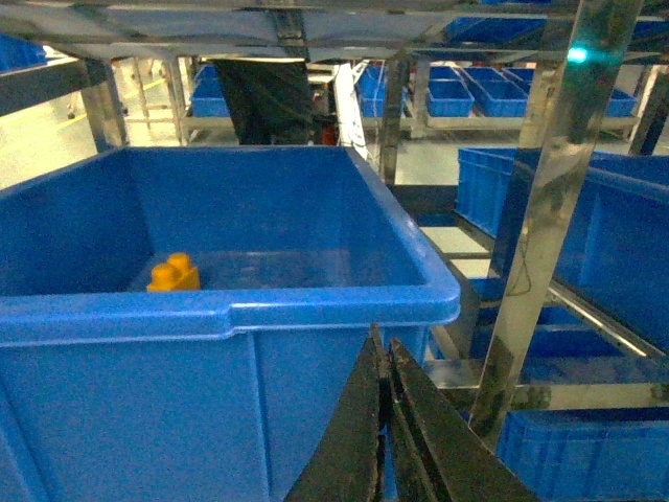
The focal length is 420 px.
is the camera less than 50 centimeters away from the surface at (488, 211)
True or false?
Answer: False
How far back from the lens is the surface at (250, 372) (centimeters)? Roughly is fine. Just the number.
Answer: 22
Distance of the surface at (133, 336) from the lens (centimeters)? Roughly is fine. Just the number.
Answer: 19
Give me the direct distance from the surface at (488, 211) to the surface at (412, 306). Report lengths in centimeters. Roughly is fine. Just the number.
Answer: 77
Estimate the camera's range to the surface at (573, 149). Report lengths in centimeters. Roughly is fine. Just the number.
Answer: 29
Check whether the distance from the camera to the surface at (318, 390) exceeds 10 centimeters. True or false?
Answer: True
